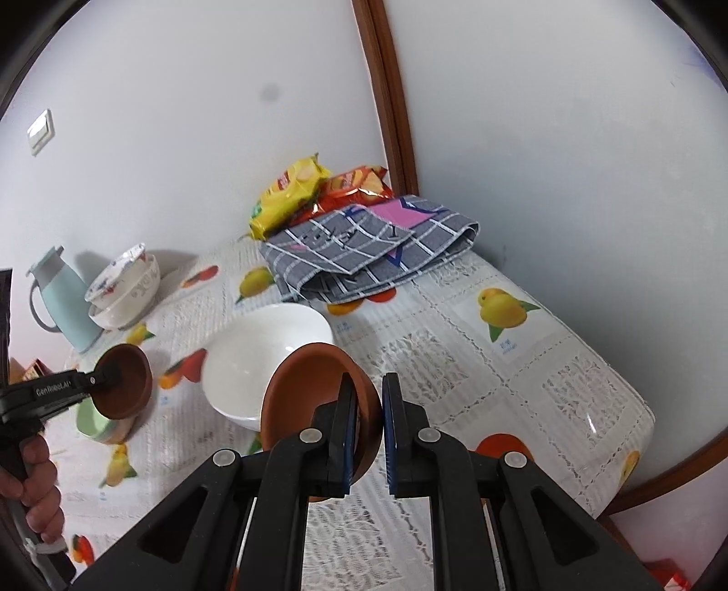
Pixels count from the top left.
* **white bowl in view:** Yes
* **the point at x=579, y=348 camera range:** 217 millimeters
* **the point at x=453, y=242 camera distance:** 343 millimeters
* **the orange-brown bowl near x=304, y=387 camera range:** 125 millimeters
